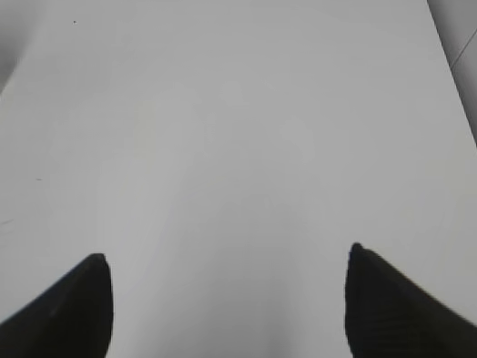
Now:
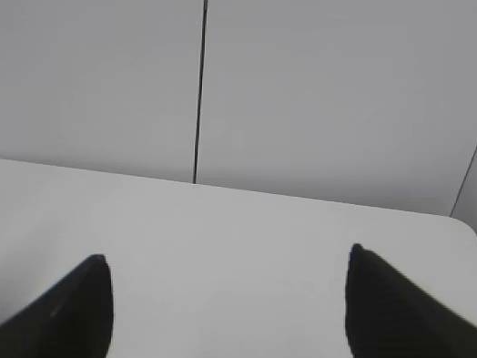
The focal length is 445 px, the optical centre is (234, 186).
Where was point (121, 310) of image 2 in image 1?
[109, 47]
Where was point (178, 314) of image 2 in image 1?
[158, 52]
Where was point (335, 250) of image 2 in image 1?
[295, 8]
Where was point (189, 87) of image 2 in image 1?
out of view
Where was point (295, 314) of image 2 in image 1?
[254, 55]
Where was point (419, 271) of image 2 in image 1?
[364, 26]
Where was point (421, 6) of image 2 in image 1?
out of view
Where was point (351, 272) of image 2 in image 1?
on the gripper
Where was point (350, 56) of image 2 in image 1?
out of view
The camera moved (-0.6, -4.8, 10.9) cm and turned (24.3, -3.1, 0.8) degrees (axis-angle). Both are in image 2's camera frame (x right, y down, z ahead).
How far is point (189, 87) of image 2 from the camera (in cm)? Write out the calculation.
Same point in image 1: out of view, so can't triangulate
Depth: about 57.8 cm
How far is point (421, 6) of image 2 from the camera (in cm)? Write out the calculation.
Same point in image 1: out of view, so can't triangulate
Depth: about 53.1 cm
